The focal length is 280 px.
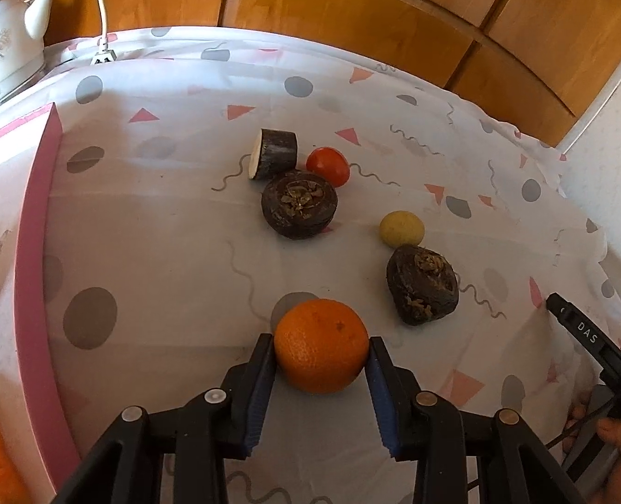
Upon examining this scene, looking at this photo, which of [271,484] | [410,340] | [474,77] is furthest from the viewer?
[474,77]

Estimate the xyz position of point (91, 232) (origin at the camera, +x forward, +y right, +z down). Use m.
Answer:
(0.120, -0.119, -0.013)

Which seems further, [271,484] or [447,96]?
[447,96]

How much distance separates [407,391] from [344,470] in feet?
0.174

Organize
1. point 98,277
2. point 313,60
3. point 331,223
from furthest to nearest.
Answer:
1. point 313,60
2. point 331,223
3. point 98,277

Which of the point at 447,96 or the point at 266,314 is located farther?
the point at 447,96

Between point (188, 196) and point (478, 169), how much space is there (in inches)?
12.24

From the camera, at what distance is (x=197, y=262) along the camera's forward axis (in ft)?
0.433

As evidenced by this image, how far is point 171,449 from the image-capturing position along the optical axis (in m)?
0.058

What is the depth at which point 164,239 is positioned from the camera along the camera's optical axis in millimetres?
133

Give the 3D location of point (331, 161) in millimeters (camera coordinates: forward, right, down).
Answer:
(181, 14, -60)

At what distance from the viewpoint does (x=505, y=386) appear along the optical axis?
13.7 cm

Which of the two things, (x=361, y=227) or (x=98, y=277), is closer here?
(x=98, y=277)

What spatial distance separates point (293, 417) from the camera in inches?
4.06

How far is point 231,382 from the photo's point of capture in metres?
0.082

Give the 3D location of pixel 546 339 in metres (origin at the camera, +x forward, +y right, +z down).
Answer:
(0.174, 0.205, 0.073)

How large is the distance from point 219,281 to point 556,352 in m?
0.274

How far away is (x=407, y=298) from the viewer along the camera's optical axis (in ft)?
0.459

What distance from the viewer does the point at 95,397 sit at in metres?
0.080

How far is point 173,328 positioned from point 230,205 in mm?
78

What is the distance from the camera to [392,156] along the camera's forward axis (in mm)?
249

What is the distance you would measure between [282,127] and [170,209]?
0.126 metres

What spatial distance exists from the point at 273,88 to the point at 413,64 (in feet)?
0.904
